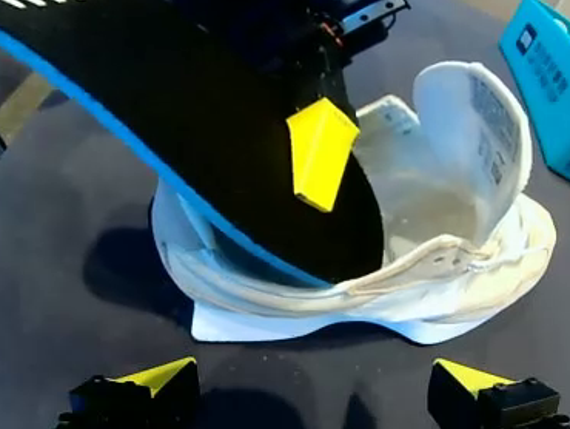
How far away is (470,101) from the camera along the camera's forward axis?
112 millimetres

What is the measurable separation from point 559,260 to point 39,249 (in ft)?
1.612

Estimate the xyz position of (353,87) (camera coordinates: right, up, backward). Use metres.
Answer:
(0.073, 0.142, -0.335)

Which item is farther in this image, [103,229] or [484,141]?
[103,229]

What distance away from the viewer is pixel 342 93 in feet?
0.432

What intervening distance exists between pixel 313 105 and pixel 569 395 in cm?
31.6

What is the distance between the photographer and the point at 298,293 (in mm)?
130

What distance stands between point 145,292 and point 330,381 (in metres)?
0.139

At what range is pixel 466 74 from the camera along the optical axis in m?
0.106

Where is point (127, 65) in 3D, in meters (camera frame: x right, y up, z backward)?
(-0.044, 0.042, -0.075)

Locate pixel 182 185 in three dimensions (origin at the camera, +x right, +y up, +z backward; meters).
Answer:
(-0.027, 0.008, -0.082)

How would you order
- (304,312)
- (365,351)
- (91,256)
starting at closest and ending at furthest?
(304,312) → (365,351) → (91,256)

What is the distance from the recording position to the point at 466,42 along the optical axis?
1.492 ft

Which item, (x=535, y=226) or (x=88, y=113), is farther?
(x=88, y=113)

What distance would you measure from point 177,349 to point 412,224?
164mm

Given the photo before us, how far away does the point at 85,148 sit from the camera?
273mm

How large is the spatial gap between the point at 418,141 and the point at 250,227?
0.345 ft

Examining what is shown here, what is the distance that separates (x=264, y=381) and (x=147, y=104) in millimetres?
172

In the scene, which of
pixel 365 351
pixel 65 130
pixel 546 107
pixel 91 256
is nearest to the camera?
pixel 365 351

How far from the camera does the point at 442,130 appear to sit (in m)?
0.137

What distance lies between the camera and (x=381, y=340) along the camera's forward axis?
20.0 cm

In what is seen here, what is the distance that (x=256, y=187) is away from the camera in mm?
103

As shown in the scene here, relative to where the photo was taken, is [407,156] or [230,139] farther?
[407,156]
